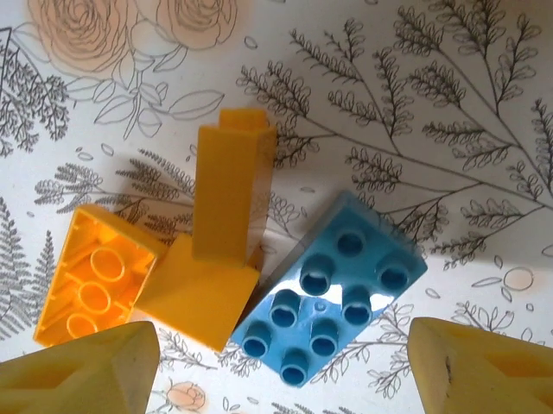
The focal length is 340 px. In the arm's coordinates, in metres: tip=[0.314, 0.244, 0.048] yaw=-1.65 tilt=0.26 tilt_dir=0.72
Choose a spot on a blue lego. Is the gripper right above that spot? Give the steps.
Blue lego: at (354, 263)
Spot straight below the gripper: (290, 309)
Offset right in the image ≈ 0.019 m
Offset up in the image ≈ 0.017 m
Image right, in the arm's axes = (cos(yaw), sin(yaw)) = (cos(-1.65), sin(-1.65)) = (-0.079, -0.997)
Image up, in the arm's axes = (-sin(yaw), cos(yaw)) = (0.997, -0.079)
Move = offset right × image right + offset up × image up = 0.019 × (-0.079, -0.997) + 0.017 × (0.997, -0.079) = (0.015, -0.020) m
Target = tip + move = (0.314, 0.244) + (0.015, -0.020) = (0.329, 0.224) m
Length of the move = √(0.015² + (-0.020)²) = 0.025 m
Lined up (within 0.02 m)? 0.025 ≥ 0.02, so no
